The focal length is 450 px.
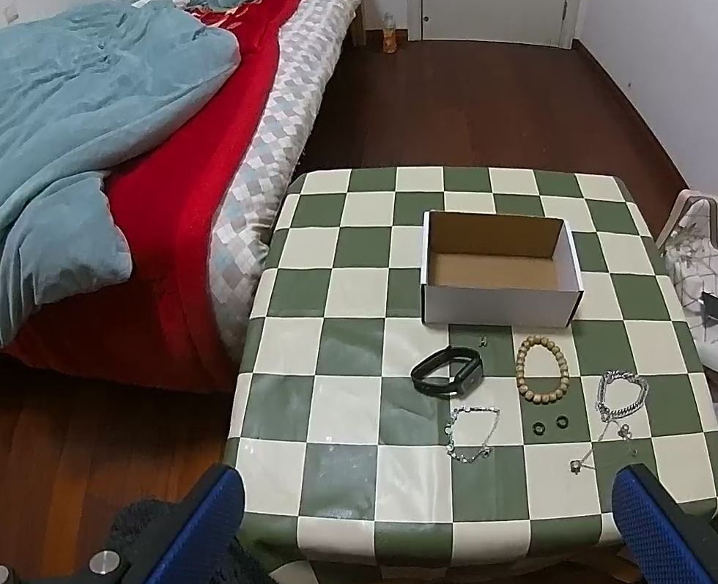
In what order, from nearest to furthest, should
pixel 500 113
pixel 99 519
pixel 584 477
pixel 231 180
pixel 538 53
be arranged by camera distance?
pixel 584 477, pixel 231 180, pixel 99 519, pixel 500 113, pixel 538 53

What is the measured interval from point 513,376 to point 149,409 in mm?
864

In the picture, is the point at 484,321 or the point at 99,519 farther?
the point at 99,519

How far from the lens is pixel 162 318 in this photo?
0.66 meters

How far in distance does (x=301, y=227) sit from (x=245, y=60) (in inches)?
25.40

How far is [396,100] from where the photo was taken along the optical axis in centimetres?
175.1

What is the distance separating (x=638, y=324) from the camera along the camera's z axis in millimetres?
481

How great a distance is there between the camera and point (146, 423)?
3.111 ft

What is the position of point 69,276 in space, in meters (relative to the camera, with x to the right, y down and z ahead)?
(-0.417, -0.032, 0.547)

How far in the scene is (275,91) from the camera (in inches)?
36.25

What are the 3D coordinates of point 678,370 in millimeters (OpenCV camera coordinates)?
(380, 88, 433)

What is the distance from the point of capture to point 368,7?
2.08 m

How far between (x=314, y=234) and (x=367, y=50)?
77.72 inches

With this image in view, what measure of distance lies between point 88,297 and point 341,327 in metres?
0.45

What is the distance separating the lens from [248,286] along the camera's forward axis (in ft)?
2.08

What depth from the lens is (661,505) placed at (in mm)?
72

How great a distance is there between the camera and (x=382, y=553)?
0.37 meters

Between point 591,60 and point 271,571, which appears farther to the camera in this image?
point 591,60

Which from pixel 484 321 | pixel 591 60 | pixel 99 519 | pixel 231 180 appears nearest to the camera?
pixel 484 321

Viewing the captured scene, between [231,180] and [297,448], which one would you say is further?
[231,180]

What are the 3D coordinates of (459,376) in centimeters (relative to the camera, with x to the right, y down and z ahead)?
(10.1, 8.5, 43.9)

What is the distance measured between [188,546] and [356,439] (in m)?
0.38

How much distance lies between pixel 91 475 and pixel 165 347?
505 mm
